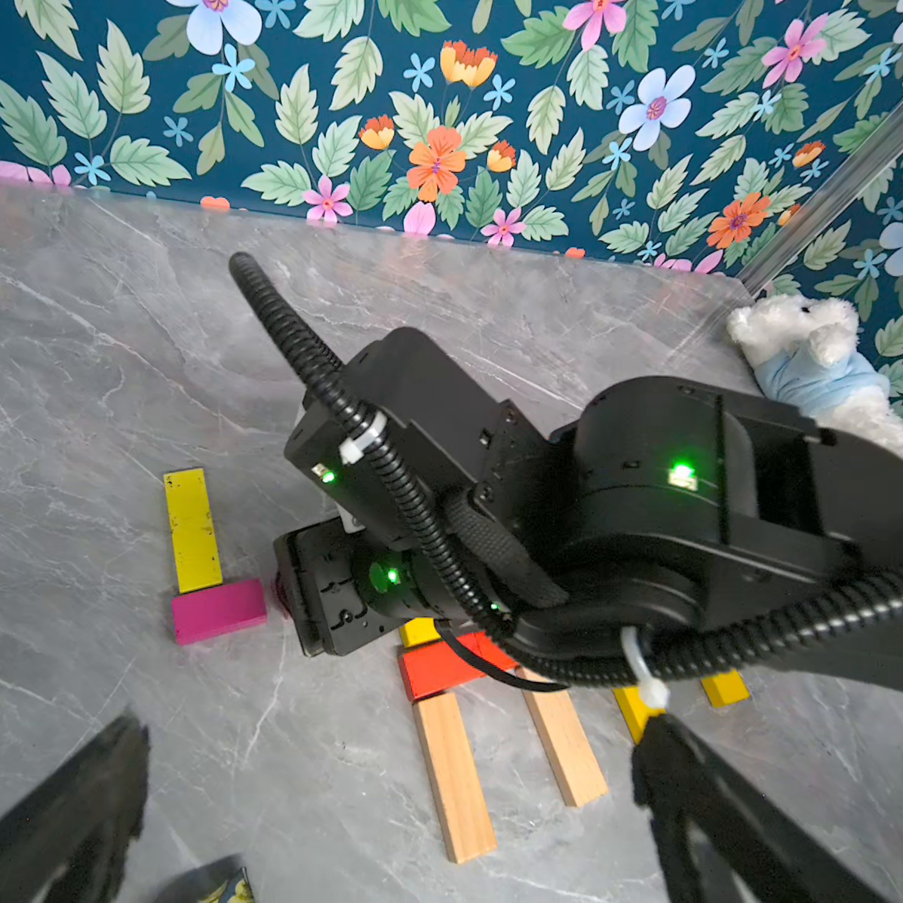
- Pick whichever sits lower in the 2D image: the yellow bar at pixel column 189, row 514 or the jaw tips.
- The jaw tips
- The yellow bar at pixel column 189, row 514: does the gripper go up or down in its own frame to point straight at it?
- Down
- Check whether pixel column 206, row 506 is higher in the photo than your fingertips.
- Yes
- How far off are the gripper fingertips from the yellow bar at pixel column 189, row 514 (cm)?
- About 32.1 centimetres
